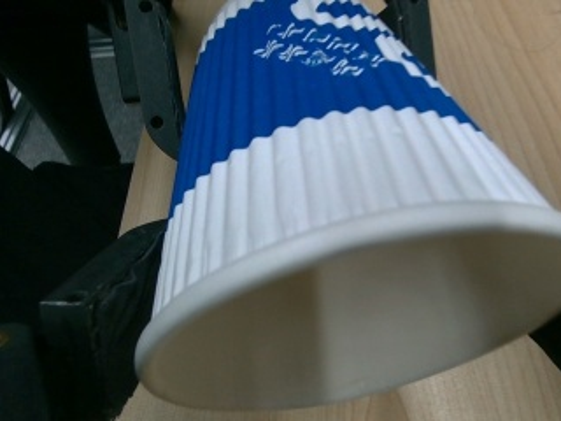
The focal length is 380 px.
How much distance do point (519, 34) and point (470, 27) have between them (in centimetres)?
3.4

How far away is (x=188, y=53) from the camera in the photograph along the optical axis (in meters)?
0.28

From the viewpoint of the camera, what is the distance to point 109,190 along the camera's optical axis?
31.0 centimetres

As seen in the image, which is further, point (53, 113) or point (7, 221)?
point (53, 113)

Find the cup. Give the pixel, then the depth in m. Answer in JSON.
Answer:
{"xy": [335, 176], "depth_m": 0.048}

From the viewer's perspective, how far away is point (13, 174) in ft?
0.81

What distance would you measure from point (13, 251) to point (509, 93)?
307 millimetres

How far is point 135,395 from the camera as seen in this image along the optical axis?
0.17 m

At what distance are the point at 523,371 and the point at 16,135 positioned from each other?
1302 millimetres

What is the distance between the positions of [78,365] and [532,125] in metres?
0.25

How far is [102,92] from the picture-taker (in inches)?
48.54

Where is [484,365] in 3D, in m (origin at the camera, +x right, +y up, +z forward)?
(0.088, -0.067, 0.158)

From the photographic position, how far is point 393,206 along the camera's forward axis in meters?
0.04

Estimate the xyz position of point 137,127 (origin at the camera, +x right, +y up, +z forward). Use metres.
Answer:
(-0.413, 0.243, 1.143)

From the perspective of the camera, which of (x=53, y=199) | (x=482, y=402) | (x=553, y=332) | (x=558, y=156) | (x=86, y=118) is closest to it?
(x=553, y=332)

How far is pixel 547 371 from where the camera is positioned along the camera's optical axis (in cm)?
15.3

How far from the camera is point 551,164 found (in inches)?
7.94

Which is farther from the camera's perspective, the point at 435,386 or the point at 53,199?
the point at 53,199
